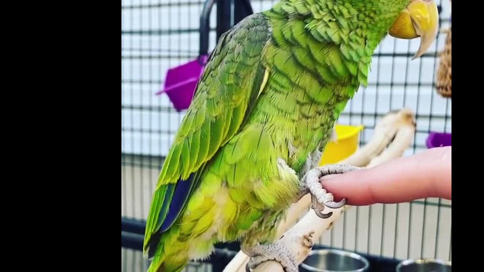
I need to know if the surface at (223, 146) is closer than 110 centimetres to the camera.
Yes
